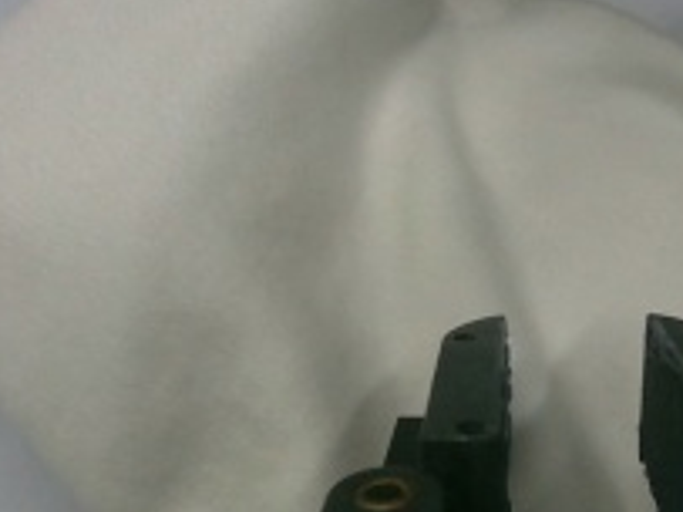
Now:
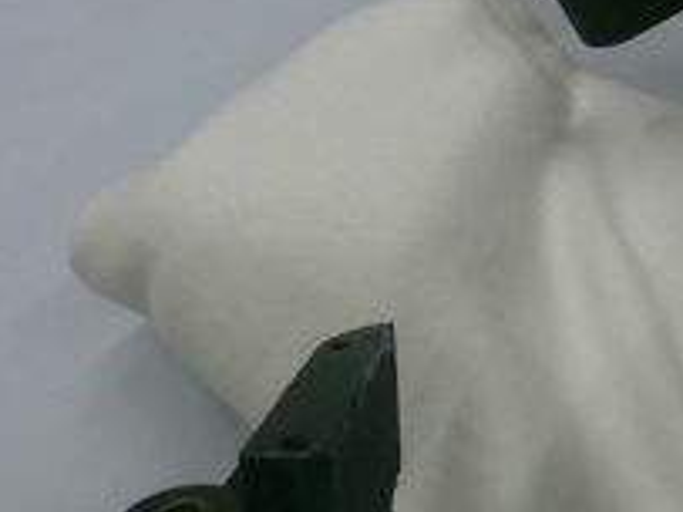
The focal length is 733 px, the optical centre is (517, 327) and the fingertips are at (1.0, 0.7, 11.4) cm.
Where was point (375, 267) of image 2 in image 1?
[118, 229]
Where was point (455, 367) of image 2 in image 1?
[227, 341]
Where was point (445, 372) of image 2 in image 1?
[216, 348]
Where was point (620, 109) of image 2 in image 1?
[478, 3]
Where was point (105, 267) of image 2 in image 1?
out of view
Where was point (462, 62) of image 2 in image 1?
out of view
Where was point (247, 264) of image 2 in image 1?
out of view
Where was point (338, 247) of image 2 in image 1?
[78, 210]
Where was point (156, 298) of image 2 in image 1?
out of view
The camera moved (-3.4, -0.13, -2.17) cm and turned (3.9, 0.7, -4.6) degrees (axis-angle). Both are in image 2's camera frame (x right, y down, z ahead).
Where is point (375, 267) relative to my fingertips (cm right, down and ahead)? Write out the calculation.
Same point in image 1: (118, 229)
Lens distortion: small
Without the rotation = (118, 229) rotated by (-3.9, -0.7, 4.6) degrees = (117, 247)
Parallax in x = 117 − 375 = -258 px
Pixels from centre = 117 − 517 = -400 px
Depth = (focal length × move right − pixels from centre × move ahead) ÷ parallax = (733 × (-3.4) − (-400) × (-2.17)) ÷ (-258) = (-2492.2 − 868) ÷ (-258) = -3360.2 ÷ (-258) = 13.0 cm
Right of the camera = (x − centre x) × depth ÷ focal length = (375 − 517) × 13.0 ÷ 733 = -2.5 cm
Down from the camera = (y − centre y) × depth ÷ focal length = (267 − 327) × 13.0 ÷ 733 = -1.1 cm
Offset = (right, down, depth) − fingertips = (-2.5, -1.1, 13.0) − (1.0, 0.7, 11.4) = (-3.5, -1.8, 1.6) cm
Between the fingers? no
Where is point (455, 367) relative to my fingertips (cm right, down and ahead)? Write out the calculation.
Same point in image 1: (227, 341)
Lens distortion: small
Without the rotation = (227, 341) rotated by (-3.9, -0.7, 4.6) degrees = (214, 367)
Parallax in x = 214 − 455 = -241 px
Pixels from centre = 214 − 517 = -303 px
Depth = (focal length × move right − pixels from centre × move ahead) ÷ parallax = (733 × (-3.4) − (-303) × (-2.17)) ÷ (-241) = (-2492.2 − 657.51) ÷ (-241) = -3149.71 ÷ (-241) = 13.1 cm
Right of the camera = (x − centre x) × depth ÷ focal length = (455 − 517) × 13.1 ÷ 733 = -1.1 cm
Down from the camera = (y − centre y) × depth ÷ focal length = (367 − 327) × 13.1 ÷ 733 = 0.7 cm
Offset = (right, down, depth) − fingertips = (-1.1, 0.7, 13.1) − (1.0, 0.7, 11.4) = (-2.1, 0.0, 1.7) cm
Between the fingers? no
